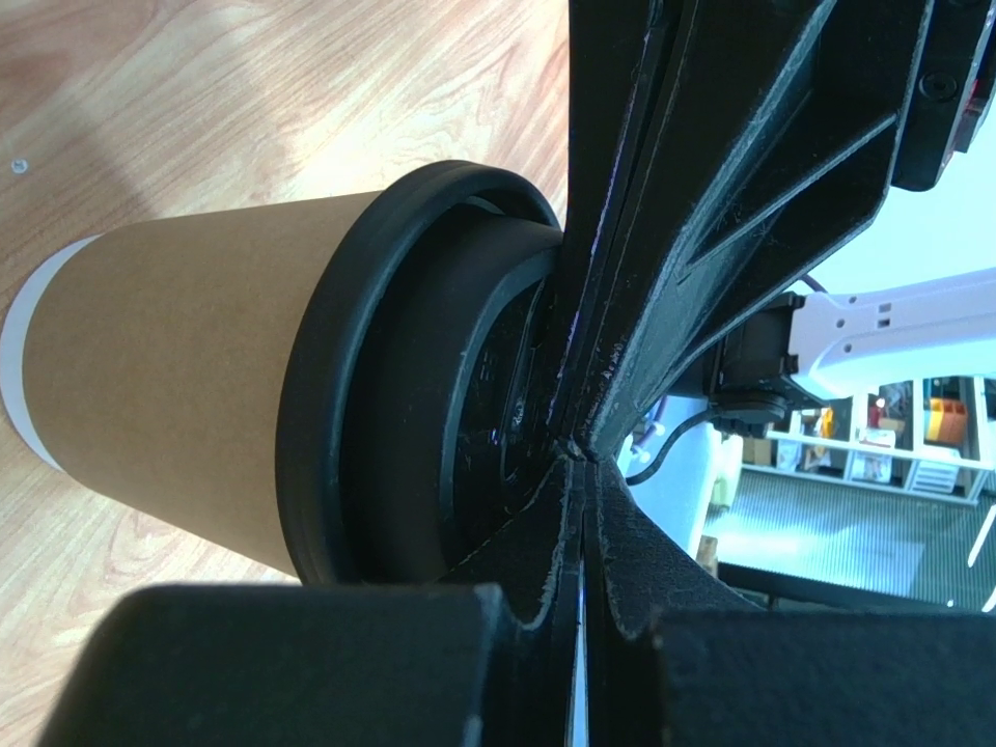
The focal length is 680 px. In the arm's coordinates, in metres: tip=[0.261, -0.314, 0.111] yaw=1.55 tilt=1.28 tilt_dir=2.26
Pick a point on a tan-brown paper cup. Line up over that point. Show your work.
Tan-brown paper cup: at (177, 389)
Where the gripper would land: (226, 414)
Error right in the image ≈ -0.060 m
Error up in the image ≈ 0.025 m
Image right, in the arm's axes = (cos(yaw), sin(yaw)) = (cos(1.55), sin(1.55)) = (0.021, 1.000)
Image up, in the arm's axes = (-sin(yaw), cos(yaw)) = (-1.000, 0.021)
Move = error right × image right + error up × image up = -0.060 × (0.021, 1.000) + 0.025 × (-1.000, 0.021) = (-0.026, -0.059) m
Goal = tip + move = (0.261, -0.314) + (-0.026, -0.059) = (0.235, -0.373) m
Distance to move = √((-0.026)² + (-0.059)²) = 0.064 m
Lined up already (within 0.02 m)? 0.064 ≥ 0.02, so no
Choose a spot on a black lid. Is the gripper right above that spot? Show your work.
Black lid: at (380, 374)
Where the gripper would land: (226, 414)
Error right in the image ≈ -0.054 m (measured parallel to the ground, though from here the point appears right of the landing spot)
Error up in the image ≈ 0.030 m
Image right, in the arm's axes = (cos(yaw), sin(yaw)) = (cos(1.55), sin(1.55)) = (0.021, 1.000)
Image up, in the arm's axes = (-sin(yaw), cos(yaw)) = (-1.000, 0.021)
Move = error right × image right + error up × image up = -0.054 × (0.021, 1.000) + 0.030 × (-1.000, 0.021) = (-0.031, -0.053) m
Goal = tip + move = (0.261, -0.314) + (-0.031, -0.053) = (0.230, -0.367) m
Distance to move = √((-0.031)² + (-0.053)²) = 0.061 m
Lined up (within 0.02 m)? 0.061 ≥ 0.02, so no
